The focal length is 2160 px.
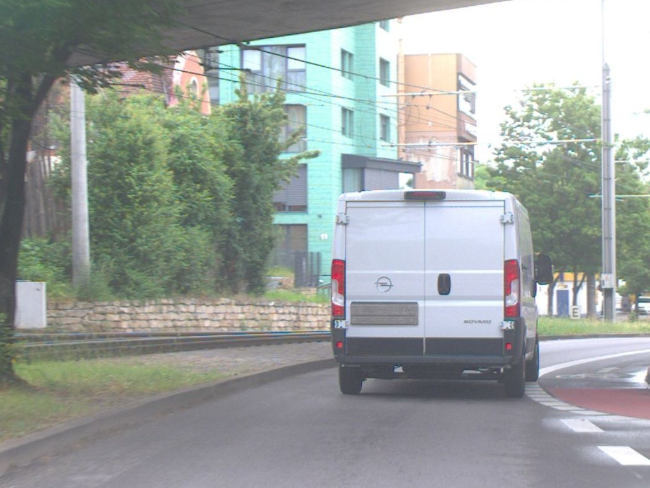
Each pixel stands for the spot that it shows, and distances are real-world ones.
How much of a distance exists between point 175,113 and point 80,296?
35.1 feet

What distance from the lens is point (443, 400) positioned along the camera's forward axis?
73.8 ft

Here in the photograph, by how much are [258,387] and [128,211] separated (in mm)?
51024

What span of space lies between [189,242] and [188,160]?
425 cm

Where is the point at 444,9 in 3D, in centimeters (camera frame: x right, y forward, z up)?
(220, 3981, 429)

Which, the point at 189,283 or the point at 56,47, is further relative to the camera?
the point at 189,283

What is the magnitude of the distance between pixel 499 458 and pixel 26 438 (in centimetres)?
349

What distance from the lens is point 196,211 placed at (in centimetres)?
7685

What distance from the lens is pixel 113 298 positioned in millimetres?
71740

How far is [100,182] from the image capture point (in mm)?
72259

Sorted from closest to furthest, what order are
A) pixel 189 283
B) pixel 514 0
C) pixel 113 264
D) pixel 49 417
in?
1. pixel 49 417
2. pixel 514 0
3. pixel 113 264
4. pixel 189 283

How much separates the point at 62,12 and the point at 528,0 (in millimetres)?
23082

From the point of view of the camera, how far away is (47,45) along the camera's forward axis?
17.9 m

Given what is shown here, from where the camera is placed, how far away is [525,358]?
2212 cm

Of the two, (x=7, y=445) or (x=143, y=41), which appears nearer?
(x=7, y=445)

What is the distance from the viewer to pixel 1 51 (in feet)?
59.3

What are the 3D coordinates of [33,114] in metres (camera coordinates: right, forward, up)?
(-2.59, 19.09, 1.14)

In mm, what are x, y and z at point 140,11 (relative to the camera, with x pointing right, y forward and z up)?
(-1477, 17270, 1850)

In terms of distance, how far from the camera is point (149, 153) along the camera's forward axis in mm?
74594

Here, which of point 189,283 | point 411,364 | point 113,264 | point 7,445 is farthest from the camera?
point 189,283

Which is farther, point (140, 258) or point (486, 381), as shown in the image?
point (140, 258)

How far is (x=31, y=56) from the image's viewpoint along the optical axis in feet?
56.4

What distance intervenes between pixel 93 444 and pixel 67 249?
5815 centimetres
